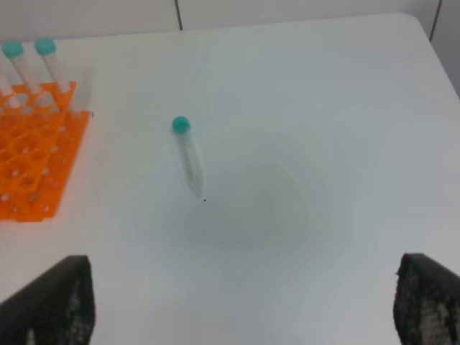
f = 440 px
In the gripper's forward direction, the gap from the tips to the test tube rack near <40, 138> measures 34.5 cm.
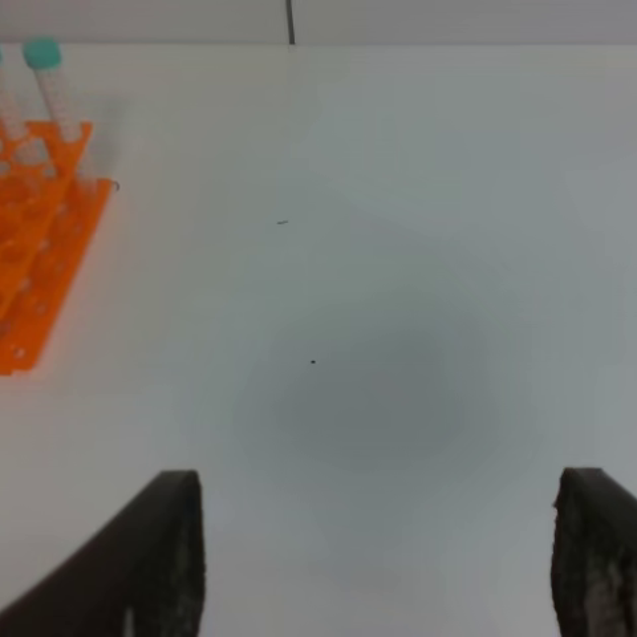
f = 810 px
In the gripper's forward direction, the gap from the tips to the teal-green cap near <41, 53> measures 40.3 cm.
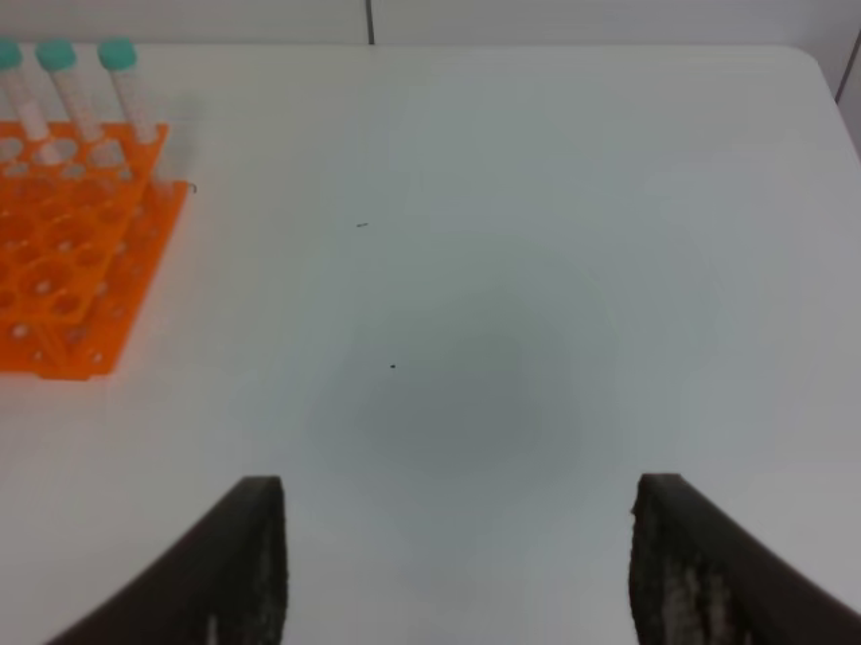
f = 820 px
In the gripper's forward direction, the gap from the tips to the teal-green cap near <117, 54> measures 40.3 cm.
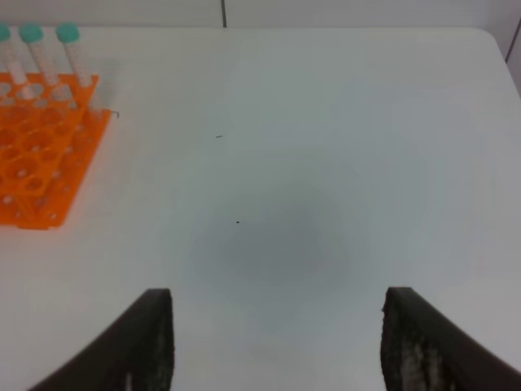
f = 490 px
In the gripper's forward direction, the gap from the tips to the teal-green cap near <67, 32> measures 40.3 cm.
